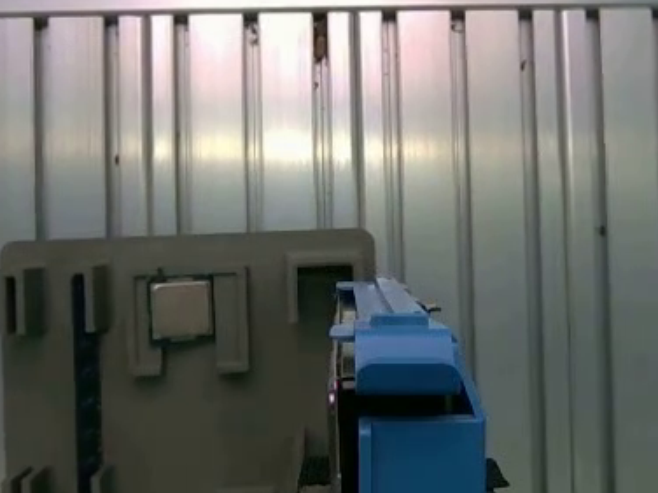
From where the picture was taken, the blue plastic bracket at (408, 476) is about 113 mm away.
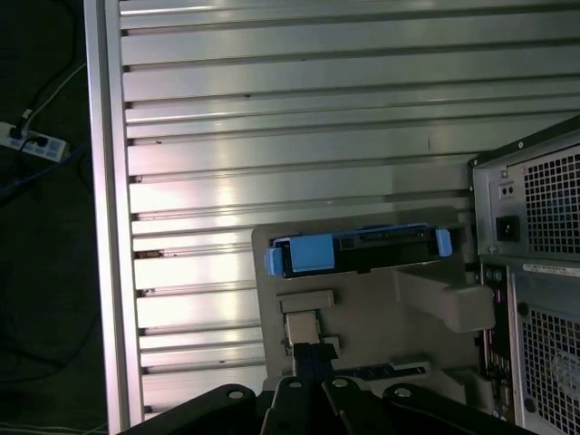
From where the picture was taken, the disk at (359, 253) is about 224 mm away.
